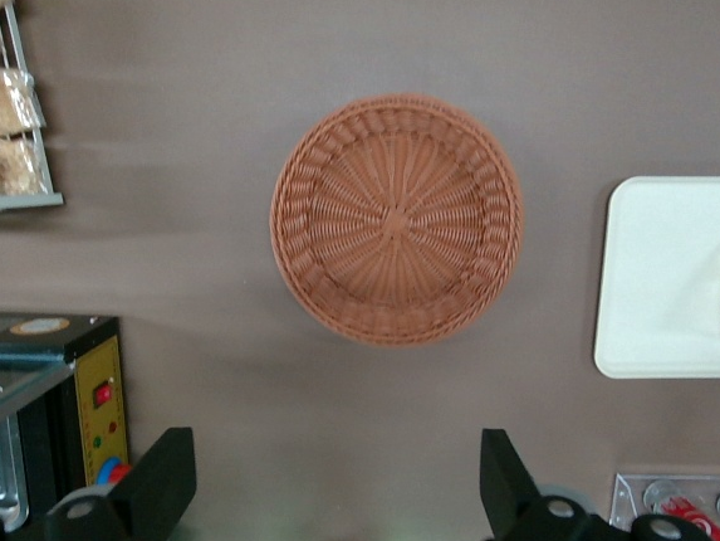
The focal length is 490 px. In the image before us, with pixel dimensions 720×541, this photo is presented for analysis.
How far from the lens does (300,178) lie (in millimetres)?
577

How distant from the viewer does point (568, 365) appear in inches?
25.61

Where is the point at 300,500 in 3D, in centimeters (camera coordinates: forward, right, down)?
(70.4, -8.6, 33.4)

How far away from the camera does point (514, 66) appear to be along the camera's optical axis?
57.9cm

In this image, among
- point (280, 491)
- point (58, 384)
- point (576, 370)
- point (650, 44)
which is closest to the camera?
point (58, 384)

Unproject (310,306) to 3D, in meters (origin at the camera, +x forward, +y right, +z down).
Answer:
(0.592, -0.059, 0.044)

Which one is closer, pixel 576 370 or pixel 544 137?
pixel 544 137

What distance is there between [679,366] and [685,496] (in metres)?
0.198

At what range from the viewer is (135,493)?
0.372ft

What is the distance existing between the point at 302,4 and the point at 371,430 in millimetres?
552

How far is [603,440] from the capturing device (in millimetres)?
670

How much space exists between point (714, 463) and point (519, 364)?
327 mm

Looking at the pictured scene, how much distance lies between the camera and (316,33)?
581 mm

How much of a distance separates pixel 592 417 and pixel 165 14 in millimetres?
754

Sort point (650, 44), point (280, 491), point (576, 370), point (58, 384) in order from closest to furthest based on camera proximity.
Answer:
point (58, 384), point (650, 44), point (576, 370), point (280, 491)

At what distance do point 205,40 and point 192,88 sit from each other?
0.187ft

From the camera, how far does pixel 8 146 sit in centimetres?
58.1

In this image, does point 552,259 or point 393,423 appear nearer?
point 552,259

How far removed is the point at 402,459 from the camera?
2.251ft

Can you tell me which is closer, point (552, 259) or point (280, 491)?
point (552, 259)

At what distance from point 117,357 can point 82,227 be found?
17.5 cm

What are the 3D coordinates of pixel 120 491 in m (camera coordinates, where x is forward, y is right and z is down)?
(0.115, -0.056, 0.052)

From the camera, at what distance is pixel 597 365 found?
64.5 cm
